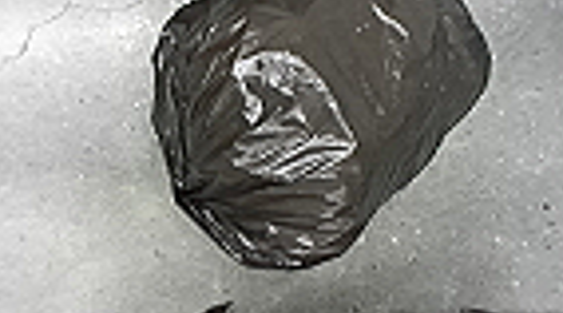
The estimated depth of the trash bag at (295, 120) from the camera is 24 cm.
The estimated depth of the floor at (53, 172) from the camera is 39 cm.
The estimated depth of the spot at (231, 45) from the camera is 24 cm.
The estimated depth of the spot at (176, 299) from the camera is 43 cm.
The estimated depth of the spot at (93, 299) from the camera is 40 cm.
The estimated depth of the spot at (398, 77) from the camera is 27 cm.
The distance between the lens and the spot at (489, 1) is 65 cm.
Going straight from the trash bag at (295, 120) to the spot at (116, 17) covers 29 cm.
